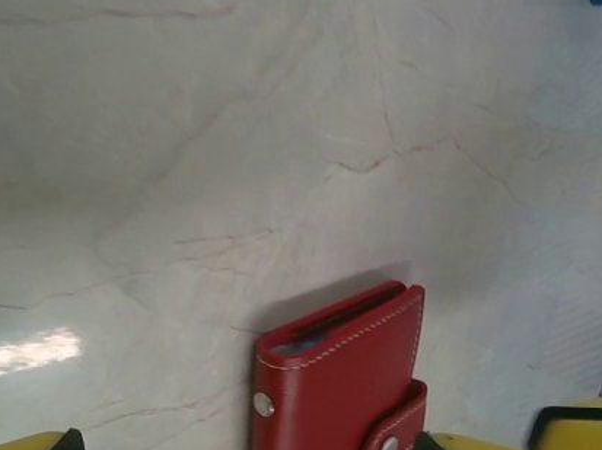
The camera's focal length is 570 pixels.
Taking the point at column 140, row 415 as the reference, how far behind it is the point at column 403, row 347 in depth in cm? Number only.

6.4

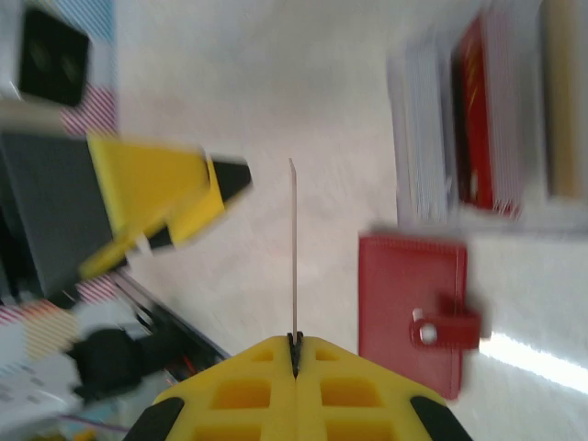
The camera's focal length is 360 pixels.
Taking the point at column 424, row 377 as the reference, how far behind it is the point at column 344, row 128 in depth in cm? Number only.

3.8

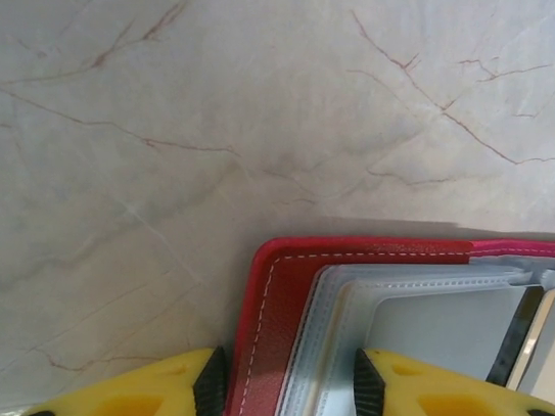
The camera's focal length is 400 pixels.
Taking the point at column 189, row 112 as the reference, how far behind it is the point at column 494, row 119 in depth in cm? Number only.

2.4

